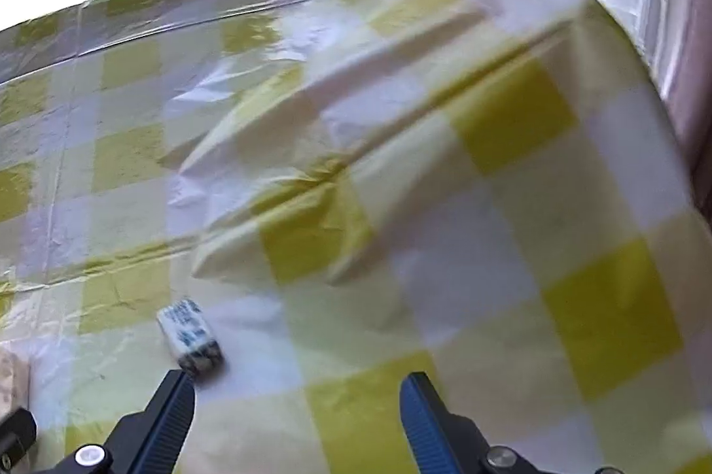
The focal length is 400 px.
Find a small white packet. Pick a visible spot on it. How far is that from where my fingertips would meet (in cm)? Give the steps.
Where the fingertips would meet: at (301, 385), depth: about 12.9 cm
Small white packet: at (191, 338), depth: about 17.2 cm
Forward = object depth - fingertip depth = 17.2 - 12.9 = 4.3 cm
Right of the fingertips: about -4.8 cm
Down from the fingertips: about -0.8 cm
Straight-line distance = sqrt(forward^2 + right^2 + down^2) = sqrt(4.3^2 + (-4.8)^2 + (-0.8)^2) = 6.5 cm
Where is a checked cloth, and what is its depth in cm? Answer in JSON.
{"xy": [489, 234], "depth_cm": 16.3}
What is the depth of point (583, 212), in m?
0.141
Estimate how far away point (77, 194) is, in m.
0.252
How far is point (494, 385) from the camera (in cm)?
15.1
